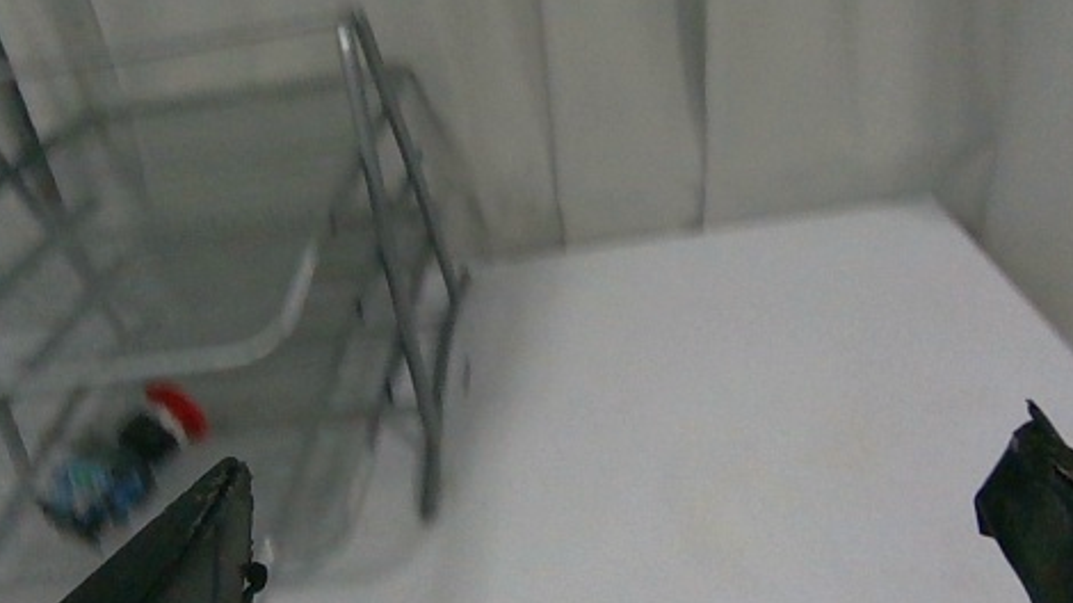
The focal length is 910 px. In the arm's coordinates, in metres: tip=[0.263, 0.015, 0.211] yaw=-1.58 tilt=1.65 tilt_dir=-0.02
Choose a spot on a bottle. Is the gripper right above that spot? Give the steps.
Bottle: at (126, 453)
Spot straight below the gripper: below the picture
Gap right in the picture: about -0.224 m
Gap up in the picture: about 0.268 m
Picture right, in the arm's axes = (cos(yaw), sin(yaw)) = (cos(-1.58), sin(-1.58)) = (-0.009, -1.000)
Picture up, in the arm's axes = (-sin(yaw), cos(yaw)) = (1.000, -0.009)
Move = gap right * picture right + gap up * picture up = -0.224 * (-0.009, -1.000) + 0.268 * (1.000, -0.009) = (0.270, 0.222) m
Target = tip + move = (0.263, 0.015) + (0.270, 0.222) = (0.533, 0.237) m
Distance to move = sqrt(0.270^2 + 0.222^2) = 0.350 m
Lined up (within 0.02 m)? 0.350 >= 0.02, so no
